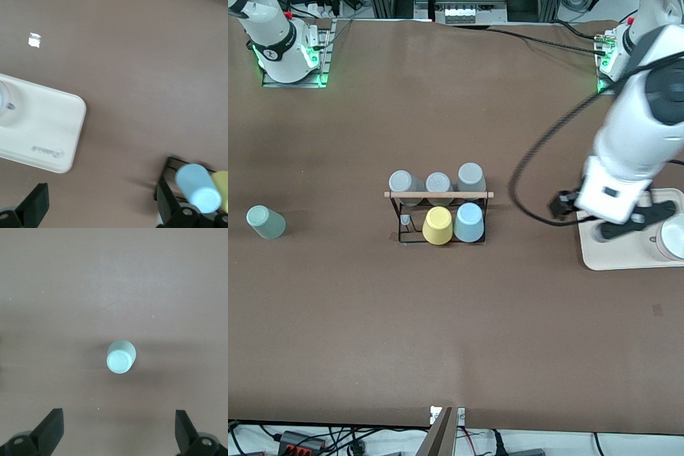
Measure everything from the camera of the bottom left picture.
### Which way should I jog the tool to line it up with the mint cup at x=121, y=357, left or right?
For the mint cup at x=121, y=357, it's left.

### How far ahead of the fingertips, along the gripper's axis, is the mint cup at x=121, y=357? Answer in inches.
Estimated 10.3 in.

